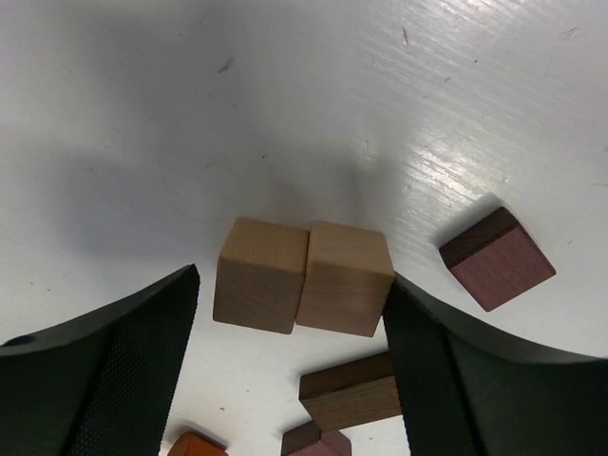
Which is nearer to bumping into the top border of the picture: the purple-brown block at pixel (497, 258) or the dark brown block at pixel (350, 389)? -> The purple-brown block.
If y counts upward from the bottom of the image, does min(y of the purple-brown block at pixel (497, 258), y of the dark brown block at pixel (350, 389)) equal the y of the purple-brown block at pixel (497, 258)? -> No.
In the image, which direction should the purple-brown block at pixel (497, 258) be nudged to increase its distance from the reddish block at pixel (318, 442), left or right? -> Right.
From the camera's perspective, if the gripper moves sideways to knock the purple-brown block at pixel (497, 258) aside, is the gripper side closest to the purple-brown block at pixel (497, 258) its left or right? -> Right.
